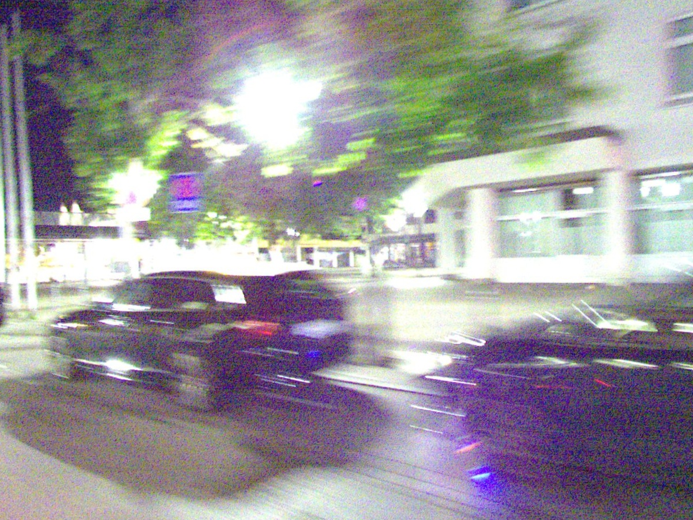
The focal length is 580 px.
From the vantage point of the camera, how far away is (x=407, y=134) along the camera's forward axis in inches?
287

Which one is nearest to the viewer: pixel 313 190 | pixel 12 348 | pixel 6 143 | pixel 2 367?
pixel 2 367

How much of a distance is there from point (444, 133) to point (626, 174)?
39.6ft

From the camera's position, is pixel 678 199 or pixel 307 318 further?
pixel 678 199

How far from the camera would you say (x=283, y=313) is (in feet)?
18.3

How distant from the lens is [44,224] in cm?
4372

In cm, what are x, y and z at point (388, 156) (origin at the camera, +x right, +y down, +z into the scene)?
(52, -125, 715)

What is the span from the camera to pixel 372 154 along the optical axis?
741 centimetres

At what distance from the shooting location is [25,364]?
9.08 meters

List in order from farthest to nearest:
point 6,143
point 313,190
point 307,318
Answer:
point 313,190, point 6,143, point 307,318

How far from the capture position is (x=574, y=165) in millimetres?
16846

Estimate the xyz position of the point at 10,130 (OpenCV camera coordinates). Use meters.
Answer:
(-9.55, -3.57, 16.67)

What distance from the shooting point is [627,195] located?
56.0 feet

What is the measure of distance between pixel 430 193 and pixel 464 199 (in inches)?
81.9

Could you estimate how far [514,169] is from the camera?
18.0 metres

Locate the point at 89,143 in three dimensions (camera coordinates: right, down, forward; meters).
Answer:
(-5.07, -2.22, 11.52)

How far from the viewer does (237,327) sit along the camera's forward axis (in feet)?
17.9

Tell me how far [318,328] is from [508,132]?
121 inches

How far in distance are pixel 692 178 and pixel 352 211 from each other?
57.2ft

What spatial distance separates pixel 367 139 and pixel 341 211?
23645mm

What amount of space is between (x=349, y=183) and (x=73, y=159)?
1870 centimetres

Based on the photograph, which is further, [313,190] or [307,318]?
[313,190]

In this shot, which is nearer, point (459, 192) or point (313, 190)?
point (459, 192)
